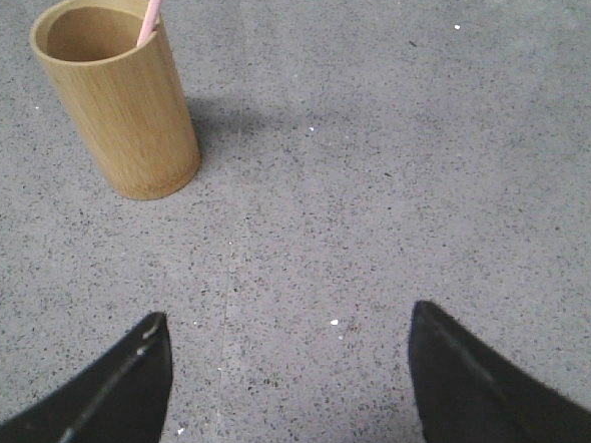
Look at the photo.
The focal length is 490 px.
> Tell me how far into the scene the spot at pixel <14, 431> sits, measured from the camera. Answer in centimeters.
6.9 centimeters
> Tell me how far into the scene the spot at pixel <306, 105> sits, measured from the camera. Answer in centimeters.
44.6 centimeters
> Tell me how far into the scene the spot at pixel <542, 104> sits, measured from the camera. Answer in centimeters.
43.5 centimeters
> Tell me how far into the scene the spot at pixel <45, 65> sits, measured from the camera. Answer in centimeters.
29.1 centimeters
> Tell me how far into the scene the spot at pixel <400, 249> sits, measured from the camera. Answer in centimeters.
35.4 centimeters
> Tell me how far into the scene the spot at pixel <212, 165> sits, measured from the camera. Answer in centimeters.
40.5 centimeters
